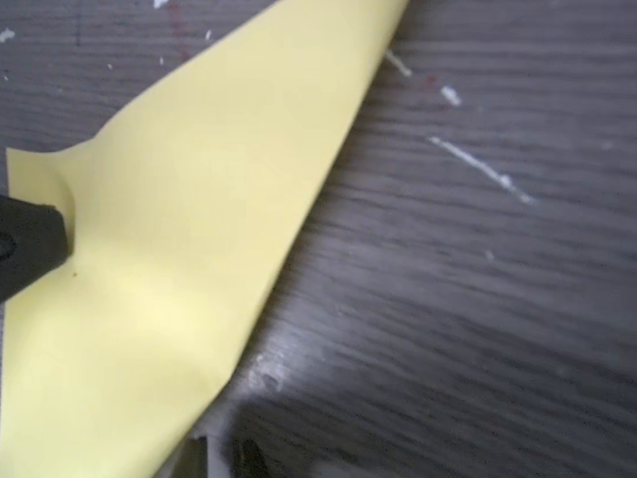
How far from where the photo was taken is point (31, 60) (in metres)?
0.115

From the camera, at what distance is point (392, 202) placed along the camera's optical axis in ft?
0.290

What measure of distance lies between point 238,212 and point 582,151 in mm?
66

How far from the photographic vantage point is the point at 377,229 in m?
0.089

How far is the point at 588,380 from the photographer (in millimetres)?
81

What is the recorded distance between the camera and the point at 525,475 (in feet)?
0.274

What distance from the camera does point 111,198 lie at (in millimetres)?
104

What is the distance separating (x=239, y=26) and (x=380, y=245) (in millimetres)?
61

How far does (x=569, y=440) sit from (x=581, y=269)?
1.12 inches

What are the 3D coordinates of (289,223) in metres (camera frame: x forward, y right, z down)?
(0.089, -0.007, -0.003)

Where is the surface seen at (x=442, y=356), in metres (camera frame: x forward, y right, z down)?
(0.087, 0.023, 0.022)

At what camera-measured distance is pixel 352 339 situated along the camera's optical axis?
3.58 inches

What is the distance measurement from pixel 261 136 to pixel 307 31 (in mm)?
23

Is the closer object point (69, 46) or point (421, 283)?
point (421, 283)

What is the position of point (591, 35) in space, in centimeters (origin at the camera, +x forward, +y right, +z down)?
(8.0, 4.5, -3.3)

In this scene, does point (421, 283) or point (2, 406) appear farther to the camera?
point (2, 406)

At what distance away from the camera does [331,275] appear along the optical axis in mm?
92

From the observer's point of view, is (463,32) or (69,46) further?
(69,46)

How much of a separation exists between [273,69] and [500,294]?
64mm

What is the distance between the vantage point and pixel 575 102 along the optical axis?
3.18 inches
